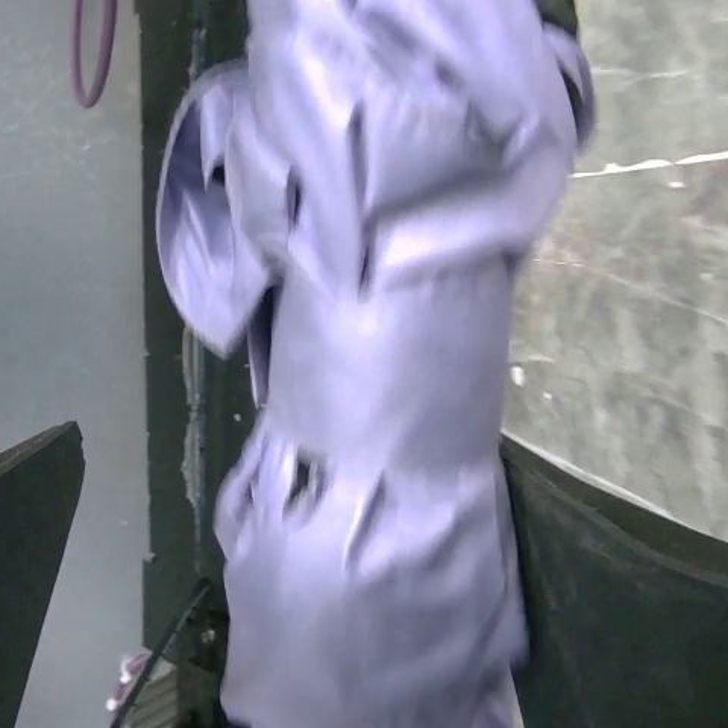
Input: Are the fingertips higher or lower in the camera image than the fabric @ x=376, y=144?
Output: The fingertips are lower in the camera image.
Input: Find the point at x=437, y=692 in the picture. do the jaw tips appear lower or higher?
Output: In the picture, the jaw tips appear higher than the point at x=437, y=692.
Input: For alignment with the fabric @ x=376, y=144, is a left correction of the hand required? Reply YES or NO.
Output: NO
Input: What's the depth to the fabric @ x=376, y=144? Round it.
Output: Its depth is about 9 cm.
